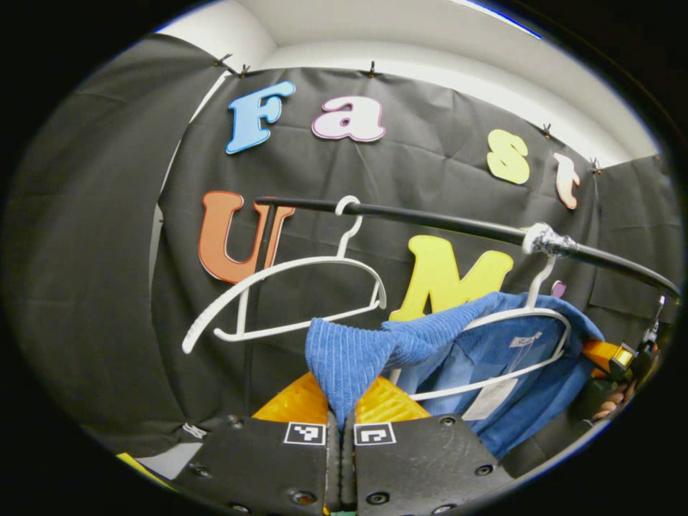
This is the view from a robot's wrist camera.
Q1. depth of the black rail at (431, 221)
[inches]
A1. The distance from the camera to the black rail at (431, 221) is 8.3 inches.

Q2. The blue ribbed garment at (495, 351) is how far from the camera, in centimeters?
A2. The blue ribbed garment at (495, 351) lies at roughly 15.5 centimeters from the camera.

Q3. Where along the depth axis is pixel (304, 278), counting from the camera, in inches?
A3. The camera is separated from pixel (304, 278) by 22.4 inches.

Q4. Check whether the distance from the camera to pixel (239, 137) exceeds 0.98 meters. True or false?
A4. False.

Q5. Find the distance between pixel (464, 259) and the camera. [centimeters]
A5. The estimated depth of pixel (464, 259) from the camera is 53.6 centimeters.

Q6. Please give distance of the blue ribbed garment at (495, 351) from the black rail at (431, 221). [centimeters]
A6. The blue ribbed garment at (495, 351) and the black rail at (431, 221) sit about 15.4 centimeters from each other.

